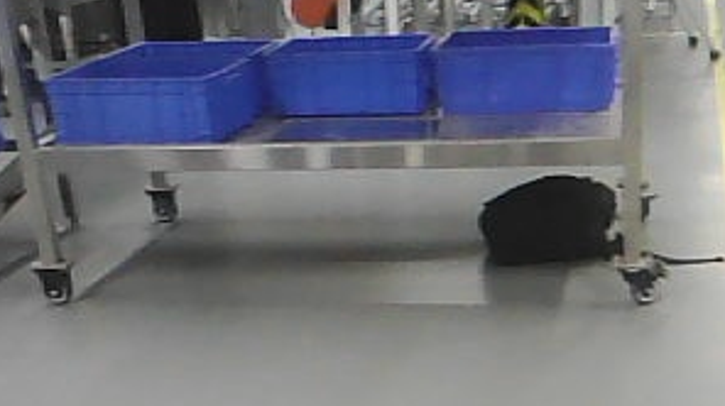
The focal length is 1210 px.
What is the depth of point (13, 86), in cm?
279.1
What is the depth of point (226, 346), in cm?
263.1
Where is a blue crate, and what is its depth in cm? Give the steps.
Pixel: (145, 94)
Edge pixels: (47, 92), (263, 92)
Size in the image = 263 − 47 = 216 px
Real size ≈ 52.2 cm
Depth = focal length × real size ÷ size in the image = 1210 × 52.2 ÷ 216 = 292.4 cm
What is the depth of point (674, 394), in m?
2.299
